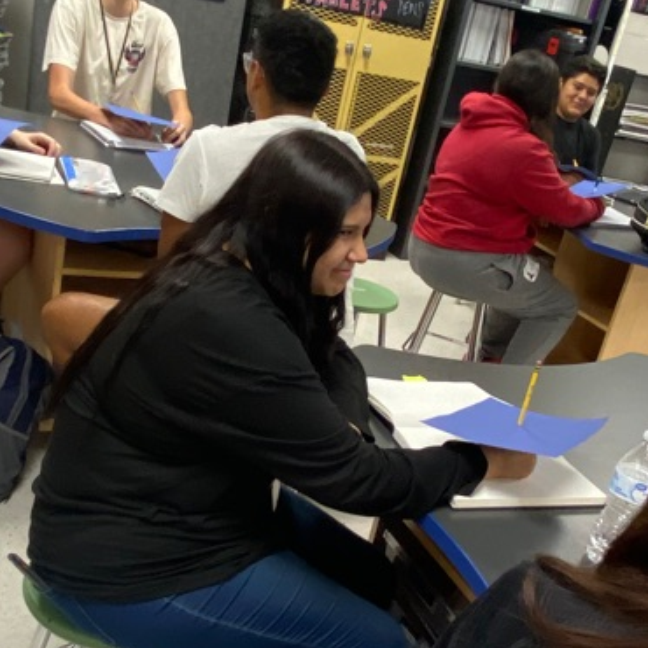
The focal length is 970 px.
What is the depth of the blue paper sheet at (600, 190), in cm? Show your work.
Edge pixels: (569, 187), (632, 187)
Real span ≈ 24.6 cm
Span in pixels = 632 - 569 = 63 px
Distance = focal length · real span / span in pixels = 970 · 24.6 / 63 = 378.8 cm
